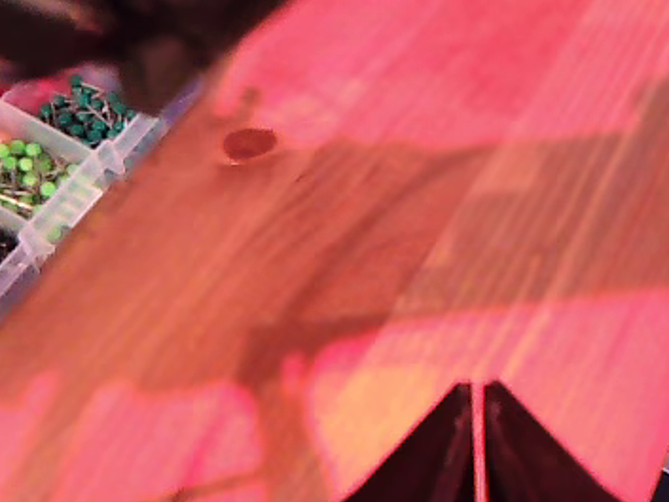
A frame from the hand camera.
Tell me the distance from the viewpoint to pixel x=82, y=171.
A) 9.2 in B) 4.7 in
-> A
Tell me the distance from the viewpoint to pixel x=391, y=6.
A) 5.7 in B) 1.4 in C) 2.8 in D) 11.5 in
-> D
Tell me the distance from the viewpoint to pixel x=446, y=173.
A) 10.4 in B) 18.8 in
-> A
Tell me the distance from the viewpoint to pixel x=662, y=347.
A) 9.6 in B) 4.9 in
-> A
